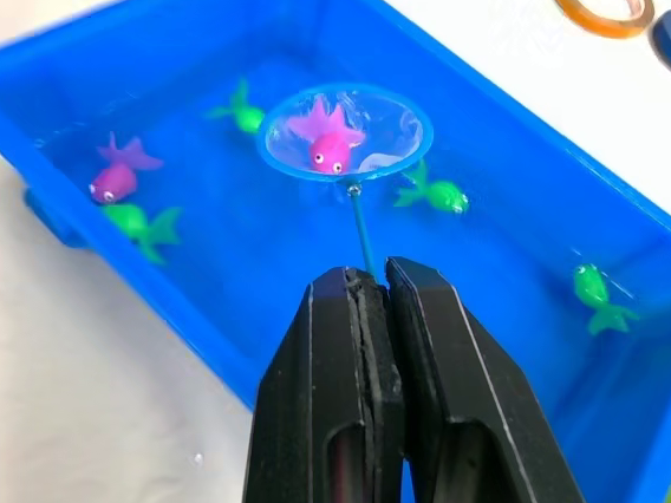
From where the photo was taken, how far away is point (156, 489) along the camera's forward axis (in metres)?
0.18

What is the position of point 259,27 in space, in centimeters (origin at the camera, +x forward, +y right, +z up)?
(27.1, -4.5, 13.1)

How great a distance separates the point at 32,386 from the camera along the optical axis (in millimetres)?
186

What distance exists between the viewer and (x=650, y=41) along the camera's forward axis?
423mm

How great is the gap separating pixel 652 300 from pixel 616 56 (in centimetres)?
27.5

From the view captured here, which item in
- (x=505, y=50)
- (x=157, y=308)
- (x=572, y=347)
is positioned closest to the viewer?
(x=157, y=308)

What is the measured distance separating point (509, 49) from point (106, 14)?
306 millimetres

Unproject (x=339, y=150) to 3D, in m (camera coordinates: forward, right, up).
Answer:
(0.195, 0.002, 0.042)

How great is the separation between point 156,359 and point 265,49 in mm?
189

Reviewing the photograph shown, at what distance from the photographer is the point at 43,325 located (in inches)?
7.73

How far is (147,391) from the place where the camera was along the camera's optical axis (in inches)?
7.54

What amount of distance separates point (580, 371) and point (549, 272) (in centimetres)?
5.3

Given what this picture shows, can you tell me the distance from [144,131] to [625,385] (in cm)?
25.9

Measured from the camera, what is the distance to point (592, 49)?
0.40 meters

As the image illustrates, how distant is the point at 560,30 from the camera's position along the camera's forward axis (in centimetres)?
40.9

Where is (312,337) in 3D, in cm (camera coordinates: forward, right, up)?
(6.7, -0.3, -1.2)

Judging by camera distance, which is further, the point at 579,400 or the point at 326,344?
the point at 579,400

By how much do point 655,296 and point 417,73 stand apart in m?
0.17

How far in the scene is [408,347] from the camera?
0.07m

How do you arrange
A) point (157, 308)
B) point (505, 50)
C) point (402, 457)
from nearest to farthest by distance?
point (402, 457), point (157, 308), point (505, 50)

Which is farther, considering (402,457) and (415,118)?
(415,118)

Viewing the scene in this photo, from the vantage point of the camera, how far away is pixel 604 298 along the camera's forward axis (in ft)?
0.79

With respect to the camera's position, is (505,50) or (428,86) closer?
(428,86)
